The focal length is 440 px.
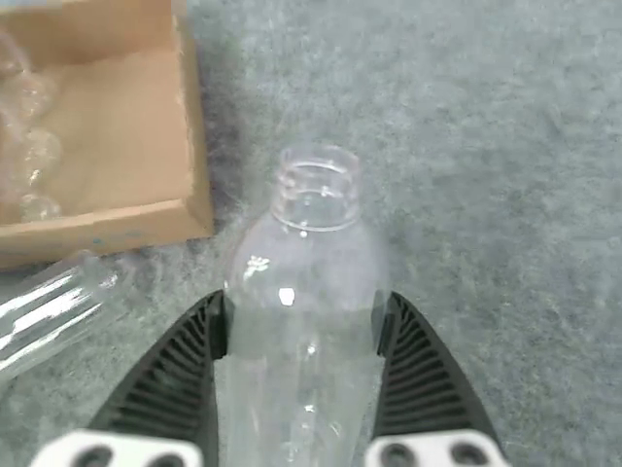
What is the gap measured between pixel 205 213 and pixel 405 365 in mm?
172

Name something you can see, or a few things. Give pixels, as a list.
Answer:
- clear bottle (310, 264)

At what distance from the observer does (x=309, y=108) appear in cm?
27.9

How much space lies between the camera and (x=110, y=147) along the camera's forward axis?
286 mm

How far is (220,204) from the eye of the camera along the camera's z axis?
265 mm

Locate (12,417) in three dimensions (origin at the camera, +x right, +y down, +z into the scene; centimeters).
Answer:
(-17.2, 10.3, 24.4)

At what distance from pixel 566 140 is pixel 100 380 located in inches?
11.82

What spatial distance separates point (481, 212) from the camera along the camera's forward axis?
25.1 centimetres

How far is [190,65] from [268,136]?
0.202ft

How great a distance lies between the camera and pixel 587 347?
227mm

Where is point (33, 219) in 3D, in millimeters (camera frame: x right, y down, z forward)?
(-178, -9, 274)

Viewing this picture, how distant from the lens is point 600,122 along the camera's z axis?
0.854ft

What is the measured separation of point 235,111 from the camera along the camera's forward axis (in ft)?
0.93

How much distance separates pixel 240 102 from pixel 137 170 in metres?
0.08

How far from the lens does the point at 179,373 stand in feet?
0.32
